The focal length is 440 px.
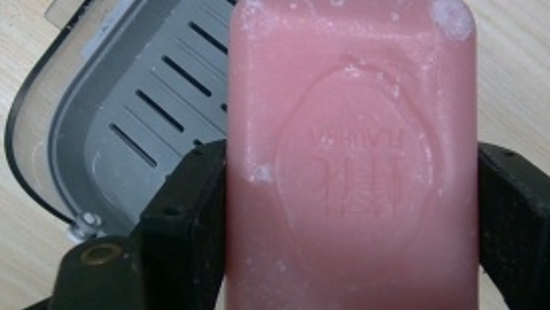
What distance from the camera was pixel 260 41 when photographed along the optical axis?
0.271 feet

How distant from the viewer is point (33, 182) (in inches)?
8.02

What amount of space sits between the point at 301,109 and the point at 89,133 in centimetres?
11.9

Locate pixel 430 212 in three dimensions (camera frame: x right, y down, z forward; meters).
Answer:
(0.029, 0.011, 0.081)

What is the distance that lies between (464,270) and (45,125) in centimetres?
18.6

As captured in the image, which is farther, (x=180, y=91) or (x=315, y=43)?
(x=180, y=91)

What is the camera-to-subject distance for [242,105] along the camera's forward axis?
84mm

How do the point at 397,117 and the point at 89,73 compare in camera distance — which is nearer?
the point at 397,117

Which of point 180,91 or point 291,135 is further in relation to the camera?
point 180,91

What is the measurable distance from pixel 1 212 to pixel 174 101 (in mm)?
103

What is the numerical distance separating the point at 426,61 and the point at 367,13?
1.4 centimetres

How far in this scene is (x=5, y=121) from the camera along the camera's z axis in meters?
0.203

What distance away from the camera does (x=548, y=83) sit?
189 mm

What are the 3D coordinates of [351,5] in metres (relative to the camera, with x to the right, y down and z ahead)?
(0.015, -0.029, 0.082)

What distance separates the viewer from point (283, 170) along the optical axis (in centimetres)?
8.2

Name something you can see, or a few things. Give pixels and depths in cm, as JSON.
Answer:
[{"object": "dish", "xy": [119, 93], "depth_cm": 17.4}]

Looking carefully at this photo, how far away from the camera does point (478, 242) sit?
0.086 m

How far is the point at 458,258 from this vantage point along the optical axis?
0.269 ft
